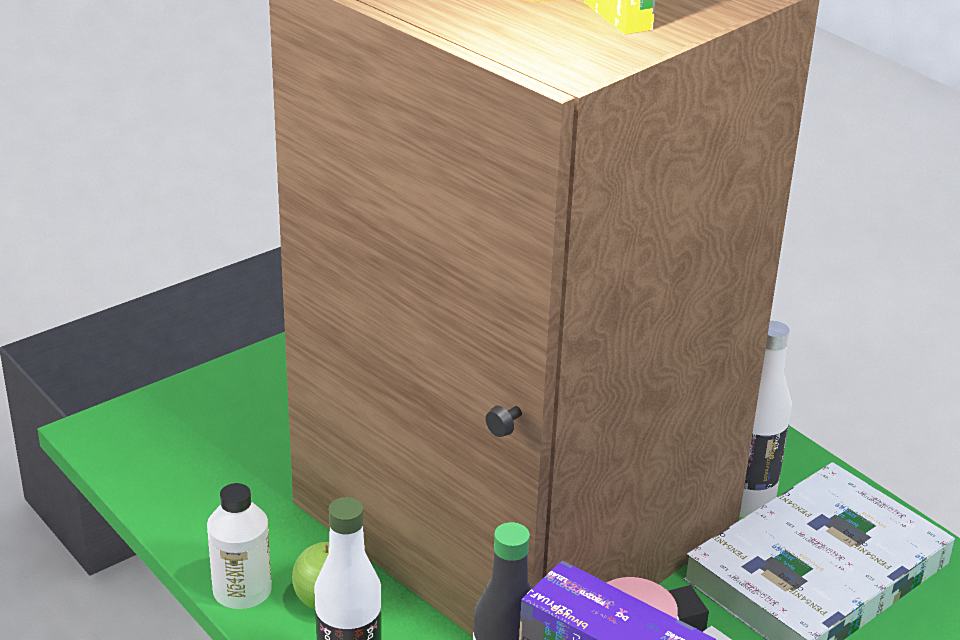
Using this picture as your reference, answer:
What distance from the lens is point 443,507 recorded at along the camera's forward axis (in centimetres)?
154.0

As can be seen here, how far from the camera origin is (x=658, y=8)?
1.363 metres

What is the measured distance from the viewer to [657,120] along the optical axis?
1.303 m

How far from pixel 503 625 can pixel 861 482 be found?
54.1cm

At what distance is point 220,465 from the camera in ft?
5.925

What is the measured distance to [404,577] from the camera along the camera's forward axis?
1.642 metres

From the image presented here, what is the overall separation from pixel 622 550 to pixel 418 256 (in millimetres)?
379

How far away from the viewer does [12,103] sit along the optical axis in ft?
14.959

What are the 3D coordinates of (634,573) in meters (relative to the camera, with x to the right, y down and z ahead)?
(0.156, 0.255, 1.614)

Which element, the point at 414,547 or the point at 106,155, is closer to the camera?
the point at 414,547

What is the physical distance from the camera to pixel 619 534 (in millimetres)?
1556

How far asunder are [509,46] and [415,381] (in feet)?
1.159

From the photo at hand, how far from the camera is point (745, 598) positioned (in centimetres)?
160.8

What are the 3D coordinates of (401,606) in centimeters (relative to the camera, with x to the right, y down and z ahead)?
(-8.0, 29.1, 162.7)

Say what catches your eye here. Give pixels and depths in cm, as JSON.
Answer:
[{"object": "bottle", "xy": [504, 586], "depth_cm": 139.1}]

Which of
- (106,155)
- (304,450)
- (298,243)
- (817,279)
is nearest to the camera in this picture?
(298,243)

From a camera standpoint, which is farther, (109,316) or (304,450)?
(109,316)

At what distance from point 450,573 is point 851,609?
0.400 meters
